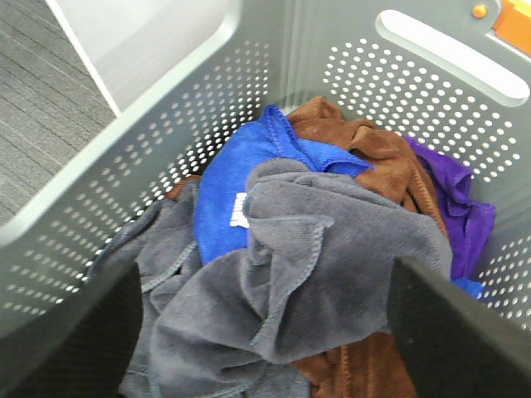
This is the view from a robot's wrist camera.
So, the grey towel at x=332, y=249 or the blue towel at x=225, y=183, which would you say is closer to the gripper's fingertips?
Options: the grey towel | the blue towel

the grey towel

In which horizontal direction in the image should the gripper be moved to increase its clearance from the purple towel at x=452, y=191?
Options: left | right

left

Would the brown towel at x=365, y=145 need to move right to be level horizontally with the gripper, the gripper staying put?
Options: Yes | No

No

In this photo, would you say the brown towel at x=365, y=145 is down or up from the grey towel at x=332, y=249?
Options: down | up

up

